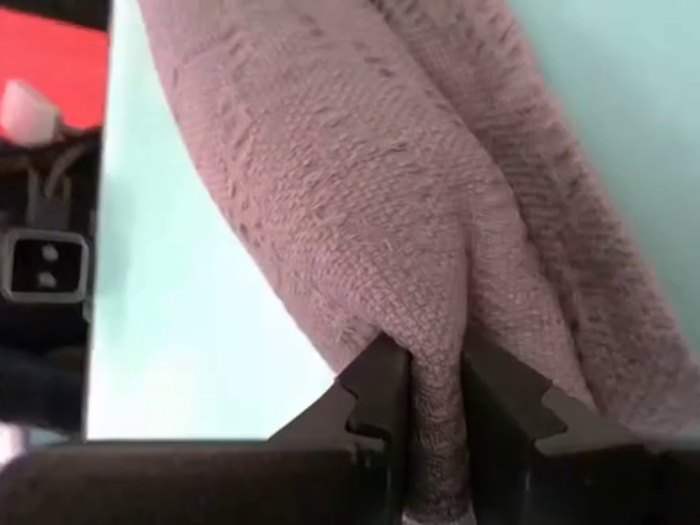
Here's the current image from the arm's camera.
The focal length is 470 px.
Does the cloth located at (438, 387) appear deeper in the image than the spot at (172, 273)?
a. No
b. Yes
a
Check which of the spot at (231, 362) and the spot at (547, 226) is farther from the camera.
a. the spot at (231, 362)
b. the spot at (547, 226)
a
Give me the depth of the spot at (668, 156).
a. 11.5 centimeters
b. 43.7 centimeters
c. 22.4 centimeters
a
